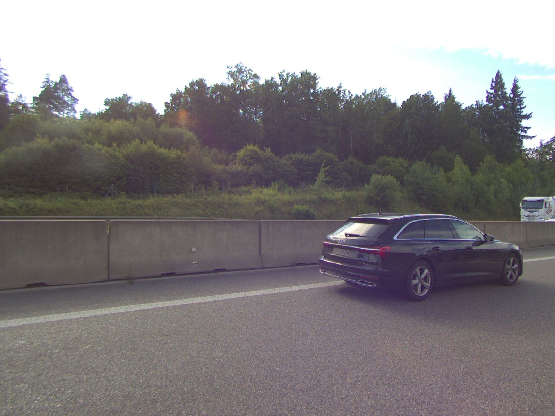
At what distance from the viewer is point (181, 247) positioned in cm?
774

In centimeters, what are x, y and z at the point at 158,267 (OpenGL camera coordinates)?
(-257, -124, -734)

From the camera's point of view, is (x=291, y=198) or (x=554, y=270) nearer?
(x=554, y=270)

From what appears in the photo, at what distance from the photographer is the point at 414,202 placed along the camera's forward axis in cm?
4633

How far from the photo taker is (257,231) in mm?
8779

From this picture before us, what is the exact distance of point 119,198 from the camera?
93.1ft

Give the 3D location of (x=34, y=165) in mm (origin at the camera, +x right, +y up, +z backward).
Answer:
(-20854, 3469, -29406)

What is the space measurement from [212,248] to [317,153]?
4380cm

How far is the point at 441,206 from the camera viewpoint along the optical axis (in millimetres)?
48322

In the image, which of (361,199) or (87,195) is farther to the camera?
(361,199)

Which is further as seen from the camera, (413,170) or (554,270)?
(413,170)

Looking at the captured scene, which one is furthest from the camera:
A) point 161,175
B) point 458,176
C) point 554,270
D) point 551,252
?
point 458,176

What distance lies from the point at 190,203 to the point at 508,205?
53.3m

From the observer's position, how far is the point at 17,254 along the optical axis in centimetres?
617

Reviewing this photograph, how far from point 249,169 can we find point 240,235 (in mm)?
35936

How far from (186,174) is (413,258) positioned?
1382 inches

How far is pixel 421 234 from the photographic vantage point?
6.31 meters

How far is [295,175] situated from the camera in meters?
48.2

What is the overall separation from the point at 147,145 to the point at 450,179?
46.2 meters

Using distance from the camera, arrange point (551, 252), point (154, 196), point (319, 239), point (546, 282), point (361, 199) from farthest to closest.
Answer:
point (361, 199) > point (154, 196) > point (551, 252) > point (546, 282) > point (319, 239)

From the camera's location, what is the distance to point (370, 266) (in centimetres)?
543

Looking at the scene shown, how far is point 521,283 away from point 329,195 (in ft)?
110

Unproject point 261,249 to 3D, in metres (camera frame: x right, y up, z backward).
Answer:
(-0.41, -1.02, -8.81)
